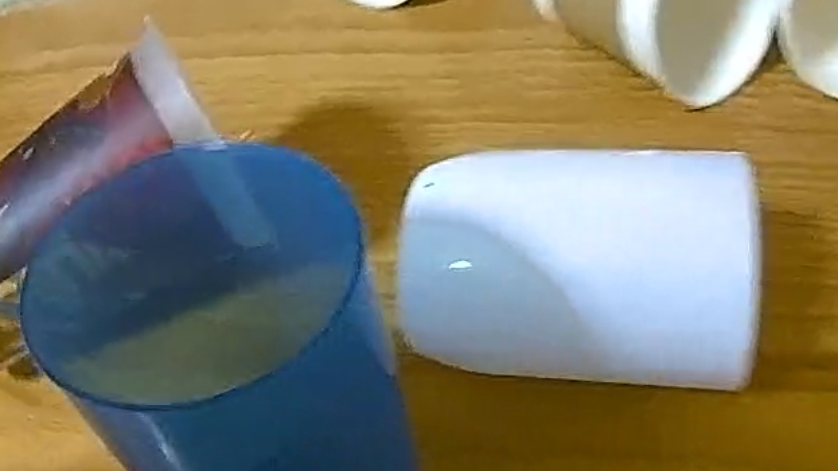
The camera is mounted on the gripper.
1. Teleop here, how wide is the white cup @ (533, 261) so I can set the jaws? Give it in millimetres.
59 mm
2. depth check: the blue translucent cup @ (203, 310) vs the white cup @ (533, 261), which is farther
the white cup
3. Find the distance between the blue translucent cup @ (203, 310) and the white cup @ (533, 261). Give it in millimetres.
88 mm
